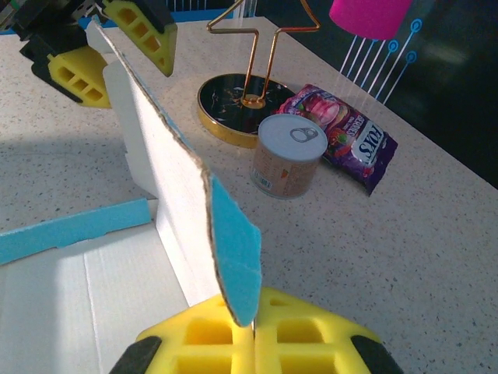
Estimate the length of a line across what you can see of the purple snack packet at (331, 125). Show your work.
True span: about 16.0 cm
Opposite edges: (294, 95), (385, 170)
Apparent span = sqrt((385 - 294)^2 + (170 - 95)^2) = 118 px
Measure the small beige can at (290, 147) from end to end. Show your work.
True span: about 9.5 cm
Opposite edges: (282, 198), (296, 115)
Apparent span = sqrt((296 - 282)^2 + (198 - 115)^2) = 84 px
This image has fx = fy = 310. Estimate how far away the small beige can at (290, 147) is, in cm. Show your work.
Depth = focal length * true span / apparent span = 310 * 9.5 / 84 = 35.1 cm
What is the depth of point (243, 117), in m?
0.402
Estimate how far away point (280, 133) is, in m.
0.327
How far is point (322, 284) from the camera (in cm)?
28.6
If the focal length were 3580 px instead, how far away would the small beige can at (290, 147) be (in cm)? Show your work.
Depth = focal length * true span / apparent span = 3580 * 9.5 / 84 = 404.9 cm
